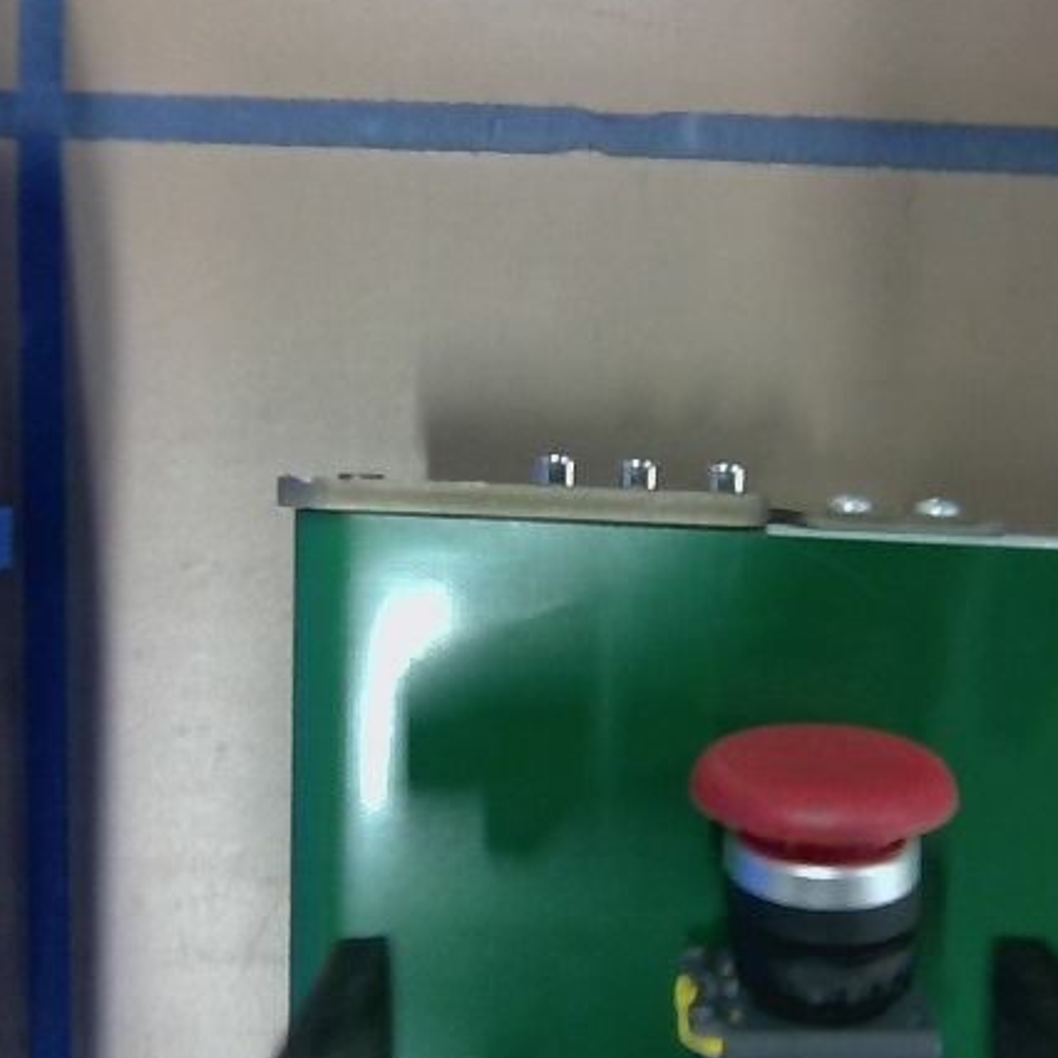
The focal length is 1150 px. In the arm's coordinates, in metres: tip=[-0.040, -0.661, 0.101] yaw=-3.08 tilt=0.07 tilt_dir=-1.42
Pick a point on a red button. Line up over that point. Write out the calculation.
Red button: pixel (815, 793)
Going straight down, the gripper lands at: (690, 888)
Offset right in the picture ≈ 0.018 m
Offset up in the picture ≈ 0.021 m
Picture right, in the arm's axes = (cos(yaw), sin(yaw)) = (cos(-3.08), sin(-3.08)) = (-0.998, -0.062)
Picture up, in the arm's axes = (-sin(yaw), cos(yaw)) = (0.062, -0.998)
Move = offset right × picture right + offset up × picture up = 0.018 × (-0.998, -0.062) + 0.021 × (0.062, -0.998) = (-0.017, -0.022) m
New position = tip + move = (-0.040, -0.661) + (-0.017, -0.022) = (-0.057, -0.683) m
Length of the move = √((-0.017)² + (-0.022)²) = 0.028 m
Lined up before the move (within 0.02 m)? 0.028 ≥ 0.02, so no
